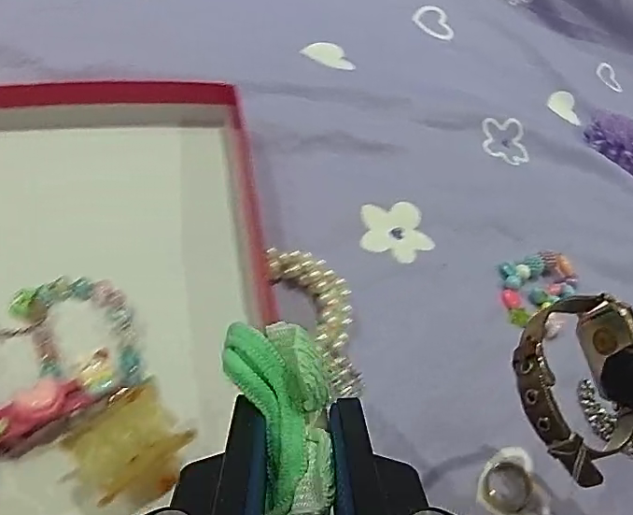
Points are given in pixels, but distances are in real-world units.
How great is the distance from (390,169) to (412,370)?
0.432 feet

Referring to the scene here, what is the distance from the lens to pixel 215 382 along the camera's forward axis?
22.3 cm

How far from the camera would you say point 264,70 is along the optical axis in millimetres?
356

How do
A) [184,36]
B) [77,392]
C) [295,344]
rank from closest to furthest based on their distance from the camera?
[295,344] → [77,392] → [184,36]

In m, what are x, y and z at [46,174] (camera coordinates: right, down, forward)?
(-0.136, -0.043, 0.268)

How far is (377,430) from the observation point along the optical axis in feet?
0.766

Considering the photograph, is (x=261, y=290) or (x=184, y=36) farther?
(x=184, y=36)

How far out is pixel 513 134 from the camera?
403 mm

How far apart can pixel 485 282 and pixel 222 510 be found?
25.2 cm

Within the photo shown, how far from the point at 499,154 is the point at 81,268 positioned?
287mm

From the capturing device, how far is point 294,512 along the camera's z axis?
0.346 feet

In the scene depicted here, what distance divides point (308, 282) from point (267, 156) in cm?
8.8

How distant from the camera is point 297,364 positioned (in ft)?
0.386

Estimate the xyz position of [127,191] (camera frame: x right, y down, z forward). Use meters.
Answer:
(-0.093, -0.033, 0.273)

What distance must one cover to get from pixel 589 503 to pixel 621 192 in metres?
0.267

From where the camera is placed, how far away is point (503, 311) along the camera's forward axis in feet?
0.984

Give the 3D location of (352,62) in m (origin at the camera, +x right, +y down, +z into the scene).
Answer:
(0.026, -0.137, 0.390)

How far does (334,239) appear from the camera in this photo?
296mm

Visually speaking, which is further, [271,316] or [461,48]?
[461,48]

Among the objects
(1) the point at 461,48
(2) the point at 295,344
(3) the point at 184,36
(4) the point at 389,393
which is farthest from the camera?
(1) the point at 461,48

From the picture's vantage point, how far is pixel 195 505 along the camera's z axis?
84 mm

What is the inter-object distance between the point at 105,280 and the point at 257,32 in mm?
220

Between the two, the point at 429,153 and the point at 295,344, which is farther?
the point at 429,153
